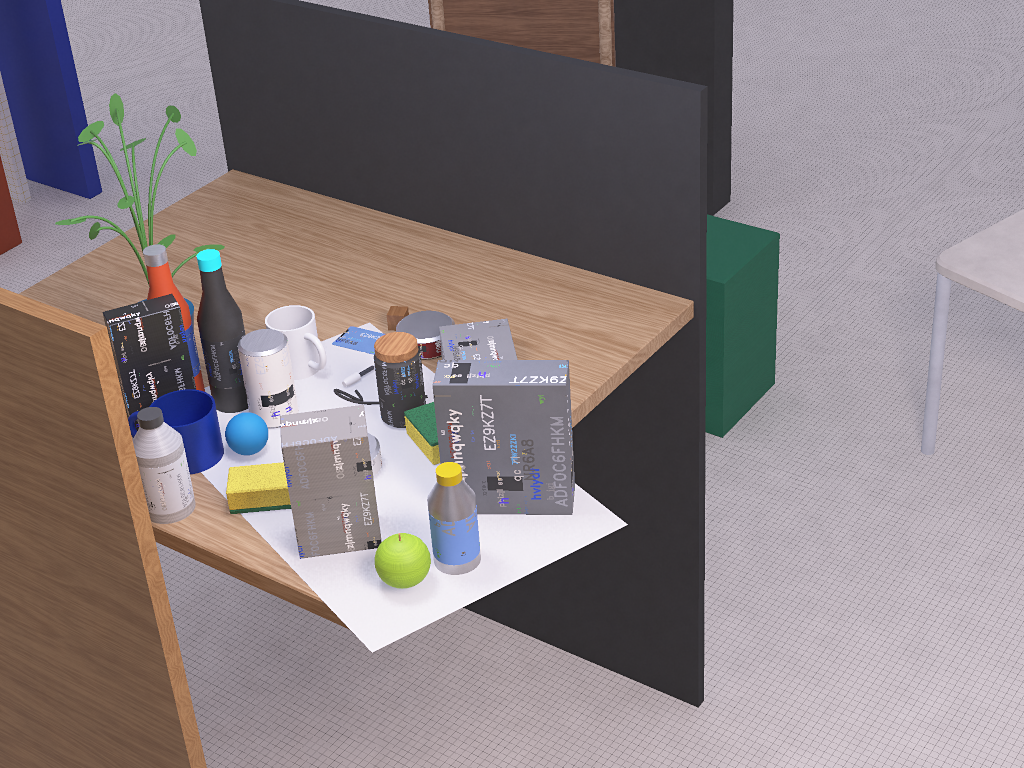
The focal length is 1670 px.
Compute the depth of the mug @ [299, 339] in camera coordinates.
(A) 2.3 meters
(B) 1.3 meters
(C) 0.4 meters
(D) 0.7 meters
A

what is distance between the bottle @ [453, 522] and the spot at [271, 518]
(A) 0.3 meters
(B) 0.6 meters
A

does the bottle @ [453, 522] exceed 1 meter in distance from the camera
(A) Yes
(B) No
A

